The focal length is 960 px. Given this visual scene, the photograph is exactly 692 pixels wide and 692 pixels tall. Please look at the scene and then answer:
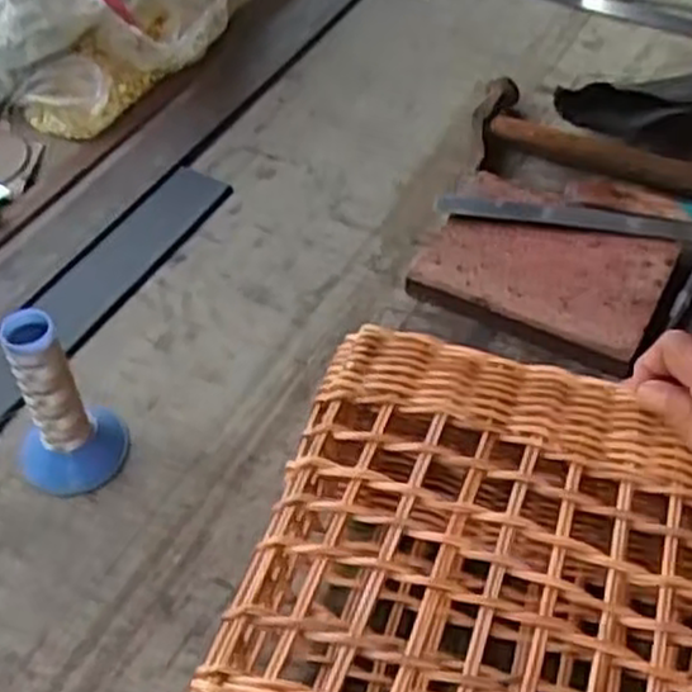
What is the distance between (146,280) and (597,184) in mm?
393

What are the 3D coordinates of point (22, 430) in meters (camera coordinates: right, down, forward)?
(-0.219, 0.056, 0.681)

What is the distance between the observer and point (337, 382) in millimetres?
548

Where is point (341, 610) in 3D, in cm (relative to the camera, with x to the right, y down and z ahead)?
(-0.1, 15.9, 59.0)

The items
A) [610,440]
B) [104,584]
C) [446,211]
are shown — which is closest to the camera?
[610,440]

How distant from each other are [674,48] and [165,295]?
23.32 inches

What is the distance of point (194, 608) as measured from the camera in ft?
1.97

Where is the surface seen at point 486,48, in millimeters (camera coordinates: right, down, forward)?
(147, -311, 981)

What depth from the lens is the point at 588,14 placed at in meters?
1.01

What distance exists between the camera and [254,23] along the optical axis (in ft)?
3.27

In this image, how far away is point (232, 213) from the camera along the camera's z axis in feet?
2.68

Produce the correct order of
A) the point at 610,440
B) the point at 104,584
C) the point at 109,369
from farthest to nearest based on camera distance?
1. the point at 109,369
2. the point at 104,584
3. the point at 610,440

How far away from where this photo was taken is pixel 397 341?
1.843 ft

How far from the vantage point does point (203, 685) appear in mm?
444

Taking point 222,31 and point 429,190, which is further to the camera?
point 222,31

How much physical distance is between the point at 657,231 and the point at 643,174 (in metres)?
0.08

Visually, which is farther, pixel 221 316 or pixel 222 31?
pixel 222 31

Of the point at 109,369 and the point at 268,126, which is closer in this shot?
the point at 109,369

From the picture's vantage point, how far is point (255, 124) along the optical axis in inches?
35.22

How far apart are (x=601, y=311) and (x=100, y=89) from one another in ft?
1.66

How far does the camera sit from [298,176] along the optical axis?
2.755ft

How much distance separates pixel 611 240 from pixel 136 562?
0.43m

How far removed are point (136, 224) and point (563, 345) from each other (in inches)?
14.32
